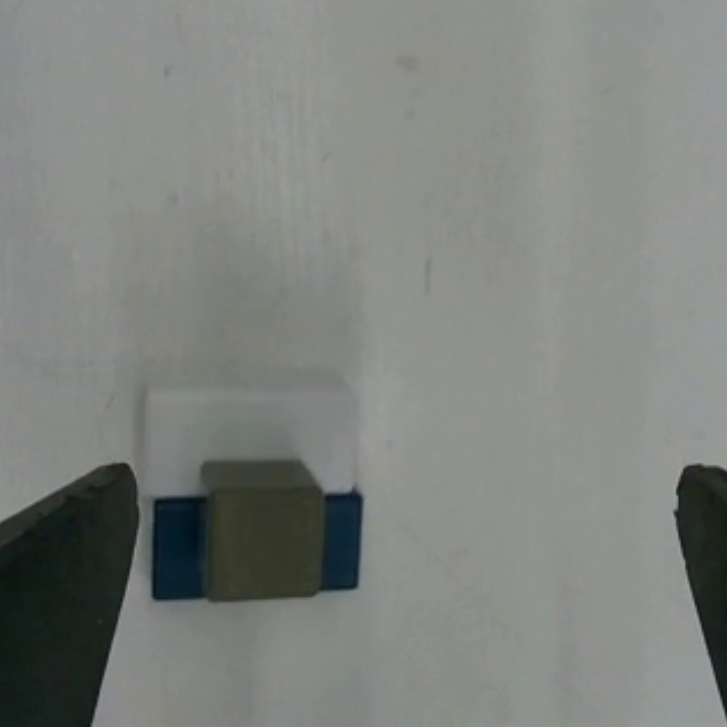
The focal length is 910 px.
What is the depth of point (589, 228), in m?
0.29
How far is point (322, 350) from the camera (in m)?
0.27
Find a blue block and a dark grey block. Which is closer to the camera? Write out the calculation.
Blue block: pixel (341, 549), depth ≈ 26.4 cm
Dark grey block: pixel (262, 529), depth ≈ 23.2 cm
Depths: 23.2 < 26.4
Answer: dark grey block
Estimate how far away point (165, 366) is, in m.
0.25
